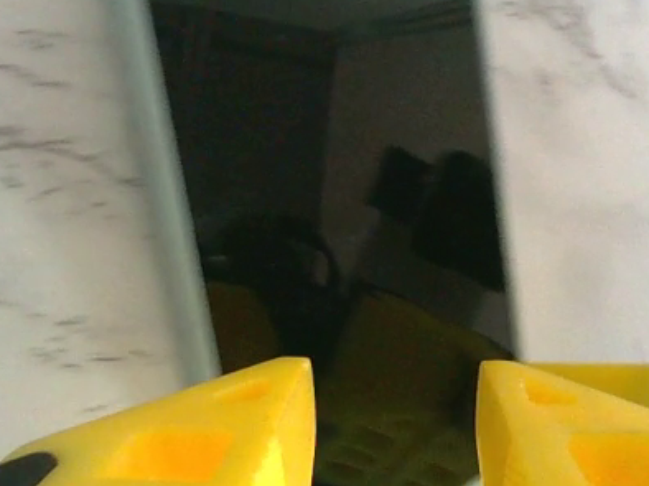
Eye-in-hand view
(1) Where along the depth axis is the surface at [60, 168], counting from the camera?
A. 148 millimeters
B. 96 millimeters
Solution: B
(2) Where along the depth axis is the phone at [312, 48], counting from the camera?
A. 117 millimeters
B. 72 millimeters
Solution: A
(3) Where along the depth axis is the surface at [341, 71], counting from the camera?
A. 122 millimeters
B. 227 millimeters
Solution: A
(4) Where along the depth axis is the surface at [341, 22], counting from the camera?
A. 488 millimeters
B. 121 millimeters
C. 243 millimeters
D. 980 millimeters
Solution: B
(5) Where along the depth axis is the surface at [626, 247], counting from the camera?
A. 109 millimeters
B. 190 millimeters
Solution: B
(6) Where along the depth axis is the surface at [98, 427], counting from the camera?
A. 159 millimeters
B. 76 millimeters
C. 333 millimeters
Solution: B
